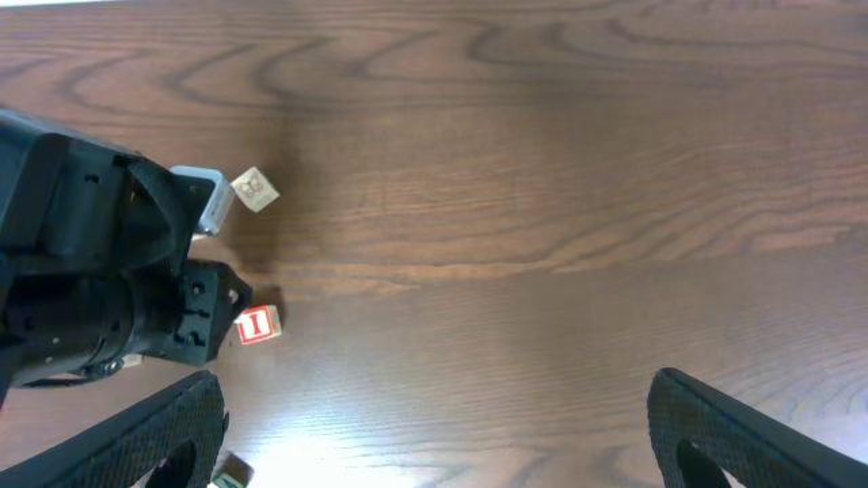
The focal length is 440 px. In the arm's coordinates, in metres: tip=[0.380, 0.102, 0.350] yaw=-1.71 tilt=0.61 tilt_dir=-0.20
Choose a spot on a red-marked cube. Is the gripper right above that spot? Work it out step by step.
Red-marked cube: pixel (258, 323)
Where the gripper would land: (417, 340)
Error right in the picture ≈ -0.150 m
Error up in the picture ≈ 0.015 m
Picture right, in the arm's axes = (cos(yaw), sin(yaw)) = (cos(-1.71), sin(-1.71)) = (-0.139, -0.990)
Picture up, in the arm's axes = (-sin(yaw), cos(yaw)) = (0.990, -0.139)
Move = error right × picture right + error up × picture up = -0.150 × (-0.139, -0.990) + 0.015 × (0.990, -0.139) = (0.036, 0.146) m
Target = tip + move = (0.380, 0.102) + (0.036, 0.146) = (0.416, 0.248) m
Length of the move = √(0.036² + 0.146²) = 0.150 m
Lined up (within 0.02 m)? 0.150 ≥ 0.02, so no
